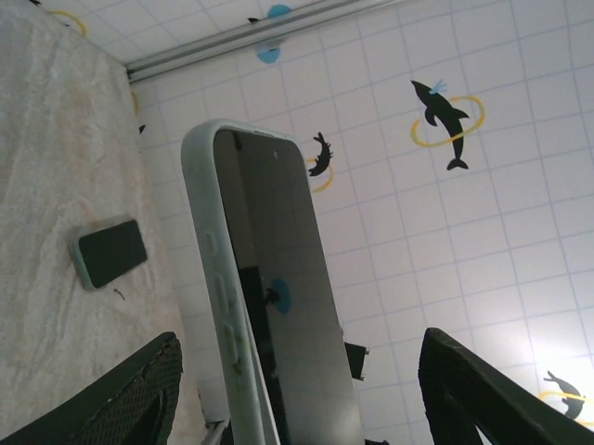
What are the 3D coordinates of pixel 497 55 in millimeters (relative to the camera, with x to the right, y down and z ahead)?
(365, -307, 653)

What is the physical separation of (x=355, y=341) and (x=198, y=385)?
13.22 inches

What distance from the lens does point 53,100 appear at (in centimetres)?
47.3

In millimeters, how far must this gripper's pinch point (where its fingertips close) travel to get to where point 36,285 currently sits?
406

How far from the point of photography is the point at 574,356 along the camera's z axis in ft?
2.154

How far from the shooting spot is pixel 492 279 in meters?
0.670

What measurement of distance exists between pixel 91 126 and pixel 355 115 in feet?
1.474

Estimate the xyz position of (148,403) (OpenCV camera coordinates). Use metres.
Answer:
(-0.031, 0.038, 0.076)

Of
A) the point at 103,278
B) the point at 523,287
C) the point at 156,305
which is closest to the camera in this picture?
the point at 103,278

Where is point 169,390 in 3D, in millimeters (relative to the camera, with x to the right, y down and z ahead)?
(-30, 40, 87)

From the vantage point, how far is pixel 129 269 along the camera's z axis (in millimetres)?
534

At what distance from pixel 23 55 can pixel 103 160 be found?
6.29 inches

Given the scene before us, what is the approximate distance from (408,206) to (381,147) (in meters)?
0.121

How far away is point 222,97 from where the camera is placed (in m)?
0.724

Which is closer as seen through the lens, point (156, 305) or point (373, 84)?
point (156, 305)

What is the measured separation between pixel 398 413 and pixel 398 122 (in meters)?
0.557

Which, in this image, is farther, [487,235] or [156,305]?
[487,235]

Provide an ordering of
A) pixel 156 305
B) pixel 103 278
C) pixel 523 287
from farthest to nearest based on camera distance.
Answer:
pixel 523 287 → pixel 156 305 → pixel 103 278

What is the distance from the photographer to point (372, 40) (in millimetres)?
681

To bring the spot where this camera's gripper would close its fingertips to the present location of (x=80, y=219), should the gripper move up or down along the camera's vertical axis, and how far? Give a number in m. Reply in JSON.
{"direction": "up", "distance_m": 0.040}

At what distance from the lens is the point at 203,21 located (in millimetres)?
645

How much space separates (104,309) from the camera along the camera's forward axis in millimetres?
479

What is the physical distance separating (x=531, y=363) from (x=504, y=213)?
0.929ft

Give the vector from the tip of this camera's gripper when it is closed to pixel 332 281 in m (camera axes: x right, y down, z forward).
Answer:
(0.070, 0.078, 0.612)

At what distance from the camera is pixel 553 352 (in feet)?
2.168

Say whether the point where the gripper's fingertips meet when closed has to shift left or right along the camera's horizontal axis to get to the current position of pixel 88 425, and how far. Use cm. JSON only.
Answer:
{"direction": "left", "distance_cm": 3.4}

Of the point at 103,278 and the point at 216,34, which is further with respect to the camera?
the point at 216,34
